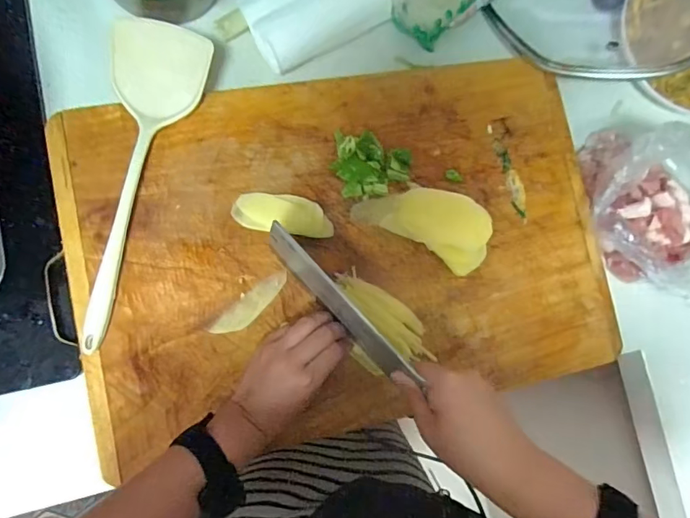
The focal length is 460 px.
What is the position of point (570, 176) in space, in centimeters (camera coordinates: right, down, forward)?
(26.1, -9.5, 52.8)

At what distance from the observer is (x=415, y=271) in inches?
19.16

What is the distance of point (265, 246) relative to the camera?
46.5 cm

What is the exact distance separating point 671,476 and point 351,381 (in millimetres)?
422

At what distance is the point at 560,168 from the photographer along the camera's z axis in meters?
0.526

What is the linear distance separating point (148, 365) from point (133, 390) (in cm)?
2.6

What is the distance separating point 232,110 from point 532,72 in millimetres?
346

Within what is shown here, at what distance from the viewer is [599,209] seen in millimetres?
480

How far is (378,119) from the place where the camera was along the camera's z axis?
50.0 centimetres

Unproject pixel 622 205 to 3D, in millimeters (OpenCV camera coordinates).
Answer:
(330, -64, 545)

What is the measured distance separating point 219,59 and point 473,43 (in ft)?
0.973

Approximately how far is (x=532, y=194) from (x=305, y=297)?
0.281 metres

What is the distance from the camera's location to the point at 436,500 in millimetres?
414

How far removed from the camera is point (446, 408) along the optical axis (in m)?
0.350

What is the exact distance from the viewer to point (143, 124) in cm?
45.8

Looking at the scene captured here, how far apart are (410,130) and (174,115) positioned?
0.250 meters

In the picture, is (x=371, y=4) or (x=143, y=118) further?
(x=371, y=4)

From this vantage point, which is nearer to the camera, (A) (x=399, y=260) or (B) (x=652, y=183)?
(A) (x=399, y=260)

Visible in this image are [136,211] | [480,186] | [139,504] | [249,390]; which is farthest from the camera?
[480,186]

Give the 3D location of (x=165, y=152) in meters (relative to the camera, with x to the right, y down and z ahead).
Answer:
(-0.181, -0.108, 0.461)

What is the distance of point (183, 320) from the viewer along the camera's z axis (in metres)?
0.444

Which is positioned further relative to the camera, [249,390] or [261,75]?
[261,75]

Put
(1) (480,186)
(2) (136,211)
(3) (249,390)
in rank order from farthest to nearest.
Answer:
(1) (480,186) → (2) (136,211) → (3) (249,390)
